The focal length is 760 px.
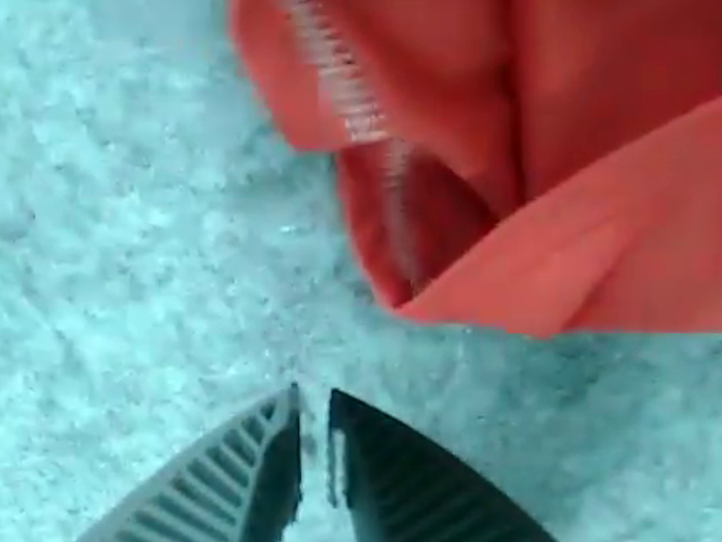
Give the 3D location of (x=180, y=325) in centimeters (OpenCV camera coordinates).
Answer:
(-4.2, 1.3, 17.6)

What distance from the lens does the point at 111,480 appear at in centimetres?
20.2

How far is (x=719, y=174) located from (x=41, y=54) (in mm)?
133

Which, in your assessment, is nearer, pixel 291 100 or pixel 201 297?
pixel 291 100

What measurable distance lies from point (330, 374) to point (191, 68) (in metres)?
0.080

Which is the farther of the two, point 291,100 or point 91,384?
point 91,384

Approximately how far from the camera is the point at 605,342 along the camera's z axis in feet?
0.620

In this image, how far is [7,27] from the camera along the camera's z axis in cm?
14.0

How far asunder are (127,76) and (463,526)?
0.337ft

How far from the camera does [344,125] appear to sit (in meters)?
0.144

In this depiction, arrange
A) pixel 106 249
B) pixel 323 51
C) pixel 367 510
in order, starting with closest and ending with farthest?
pixel 367 510 < pixel 323 51 < pixel 106 249

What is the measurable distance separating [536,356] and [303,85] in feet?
0.301

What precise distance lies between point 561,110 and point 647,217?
0.103ft

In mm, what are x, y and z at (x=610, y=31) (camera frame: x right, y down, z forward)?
(45, -43, 137)

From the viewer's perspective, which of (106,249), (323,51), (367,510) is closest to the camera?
(367,510)

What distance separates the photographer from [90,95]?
147 mm

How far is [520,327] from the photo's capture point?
161mm

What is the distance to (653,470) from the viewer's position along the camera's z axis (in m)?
0.217

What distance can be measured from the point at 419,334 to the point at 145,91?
82mm

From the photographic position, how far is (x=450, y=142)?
0.480ft

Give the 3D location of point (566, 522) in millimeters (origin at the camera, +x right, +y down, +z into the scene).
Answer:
(61, 75, 226)

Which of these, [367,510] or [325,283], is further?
[325,283]

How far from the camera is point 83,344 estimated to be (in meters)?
0.178
